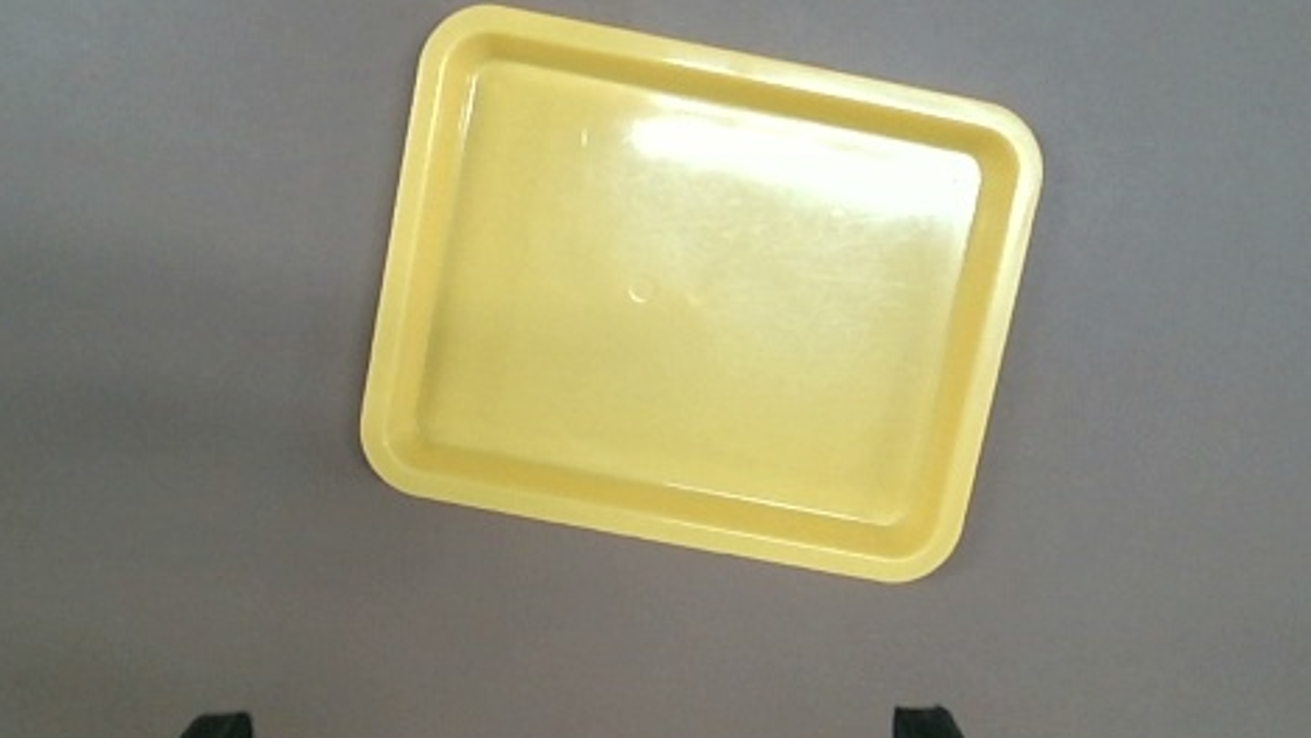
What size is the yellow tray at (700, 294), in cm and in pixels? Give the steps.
Physical span ≈ 33.2 cm
Opposite edges: (392, 238), (999, 356)
Span in the image = √((999 - 392)² + (356 - 238)²) = 618 px
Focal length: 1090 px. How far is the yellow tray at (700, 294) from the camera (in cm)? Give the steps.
Distance from the camera = focal length × physical span / span in the image = 1090 × 33.2 / 618 = 58.6 cm
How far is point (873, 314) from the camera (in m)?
0.603
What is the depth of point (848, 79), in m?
0.572
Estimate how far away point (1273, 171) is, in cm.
59.2
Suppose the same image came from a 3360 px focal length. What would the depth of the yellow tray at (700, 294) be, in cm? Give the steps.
Distance from the camera = focal length × physical span / span in the image = 3360 × 33.2 / 618 = 180.5 cm
